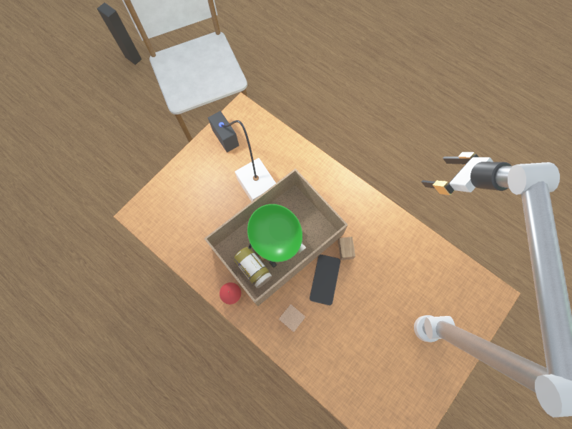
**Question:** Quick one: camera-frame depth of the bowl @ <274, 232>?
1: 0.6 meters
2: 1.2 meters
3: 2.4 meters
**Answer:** 2: 1.2 meters

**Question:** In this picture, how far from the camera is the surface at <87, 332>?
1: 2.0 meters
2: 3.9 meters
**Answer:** 1: 2.0 meters

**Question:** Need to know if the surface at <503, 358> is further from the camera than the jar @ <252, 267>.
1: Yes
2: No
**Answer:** 2: No

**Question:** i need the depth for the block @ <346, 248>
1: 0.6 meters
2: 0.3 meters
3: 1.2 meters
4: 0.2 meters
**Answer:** 3: 1.2 meters

